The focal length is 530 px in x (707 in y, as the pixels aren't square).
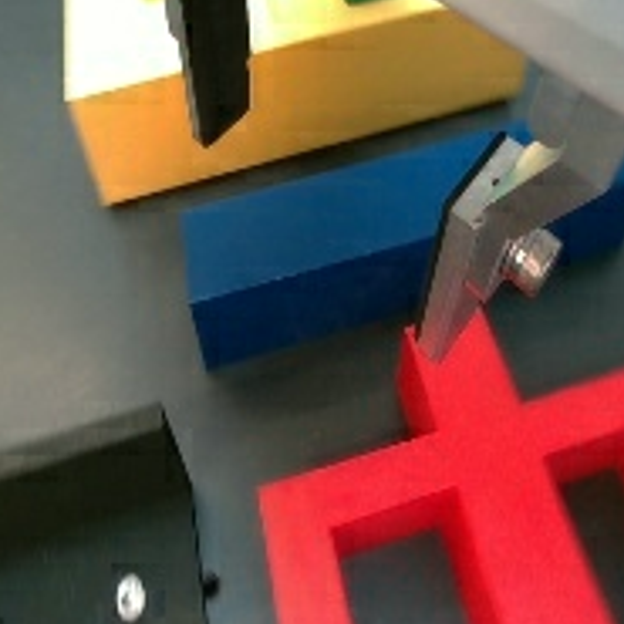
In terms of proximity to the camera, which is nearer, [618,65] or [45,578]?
[618,65]

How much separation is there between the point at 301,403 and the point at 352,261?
1.92 inches

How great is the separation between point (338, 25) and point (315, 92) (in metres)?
0.026

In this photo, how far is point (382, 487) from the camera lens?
0.557 ft

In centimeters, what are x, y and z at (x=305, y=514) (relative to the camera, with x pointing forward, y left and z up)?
(16.6, 0.2, -4.8)

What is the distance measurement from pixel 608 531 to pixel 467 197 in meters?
0.128

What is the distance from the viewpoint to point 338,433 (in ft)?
0.691

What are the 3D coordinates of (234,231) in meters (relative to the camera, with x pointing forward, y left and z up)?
(0.209, 0.031, 0.024)

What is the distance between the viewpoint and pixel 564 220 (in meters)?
0.226

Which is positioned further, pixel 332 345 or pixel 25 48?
pixel 25 48

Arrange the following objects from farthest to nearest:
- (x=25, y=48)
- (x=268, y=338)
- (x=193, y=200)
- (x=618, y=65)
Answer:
1. (x=25, y=48)
2. (x=193, y=200)
3. (x=268, y=338)
4. (x=618, y=65)

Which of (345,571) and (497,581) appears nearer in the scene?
(497,581)

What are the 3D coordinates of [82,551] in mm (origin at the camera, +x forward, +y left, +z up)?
(184, 82, -65)

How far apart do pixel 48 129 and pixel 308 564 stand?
0.796 ft

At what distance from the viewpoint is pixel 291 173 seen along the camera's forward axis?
27.5cm

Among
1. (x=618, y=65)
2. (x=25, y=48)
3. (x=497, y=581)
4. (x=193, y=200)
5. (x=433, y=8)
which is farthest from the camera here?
(x=25, y=48)

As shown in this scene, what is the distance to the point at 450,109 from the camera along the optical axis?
0.290 m

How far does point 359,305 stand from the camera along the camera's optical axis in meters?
0.224

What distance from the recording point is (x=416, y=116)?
0.935 feet

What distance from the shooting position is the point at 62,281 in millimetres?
246

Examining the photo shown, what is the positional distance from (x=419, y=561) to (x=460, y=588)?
1.5 cm

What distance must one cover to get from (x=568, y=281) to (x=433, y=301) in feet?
0.442

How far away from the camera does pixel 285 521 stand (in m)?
0.165
